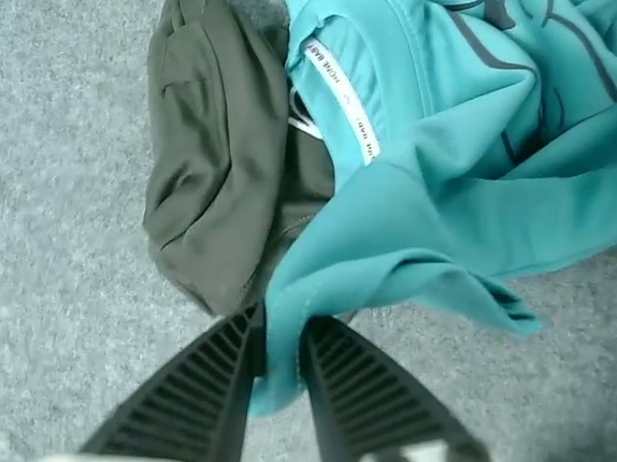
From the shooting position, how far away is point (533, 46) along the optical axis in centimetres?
23.3

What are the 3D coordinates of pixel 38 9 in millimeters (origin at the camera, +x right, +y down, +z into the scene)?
(-196, -161, 352)

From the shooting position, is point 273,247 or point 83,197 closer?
point 273,247

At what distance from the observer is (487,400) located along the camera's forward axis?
0.825 feet

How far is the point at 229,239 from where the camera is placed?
10.09 inches

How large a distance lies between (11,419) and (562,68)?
0.413 metres

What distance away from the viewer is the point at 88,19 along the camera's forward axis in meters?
0.338

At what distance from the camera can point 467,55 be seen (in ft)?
0.767

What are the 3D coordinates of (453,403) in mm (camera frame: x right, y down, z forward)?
(76, 91, 257)

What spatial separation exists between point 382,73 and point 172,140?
0.118 metres

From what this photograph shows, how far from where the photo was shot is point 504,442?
0.247 meters

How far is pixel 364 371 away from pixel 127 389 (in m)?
0.267

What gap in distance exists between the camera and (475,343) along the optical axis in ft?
0.837

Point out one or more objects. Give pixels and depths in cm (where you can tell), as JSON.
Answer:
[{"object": "olive shirt", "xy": [220, 154], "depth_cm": 26.1}, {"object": "teal shirt", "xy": [452, 186]}]

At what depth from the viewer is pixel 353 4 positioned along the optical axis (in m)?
0.227

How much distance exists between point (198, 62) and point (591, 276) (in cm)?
23.1

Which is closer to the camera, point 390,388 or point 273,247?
point 390,388

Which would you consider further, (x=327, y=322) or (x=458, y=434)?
(x=327, y=322)
